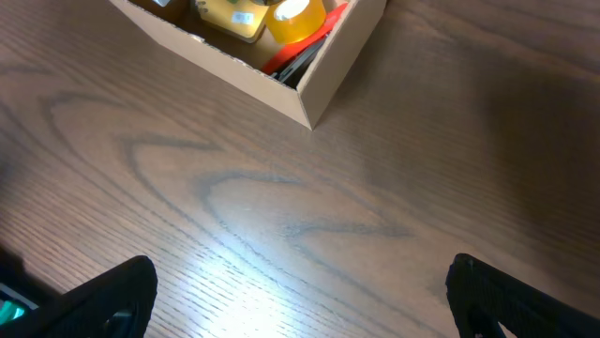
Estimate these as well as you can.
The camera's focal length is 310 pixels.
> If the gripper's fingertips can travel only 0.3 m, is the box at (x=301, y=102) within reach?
Yes
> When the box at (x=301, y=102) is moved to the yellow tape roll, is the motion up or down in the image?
up
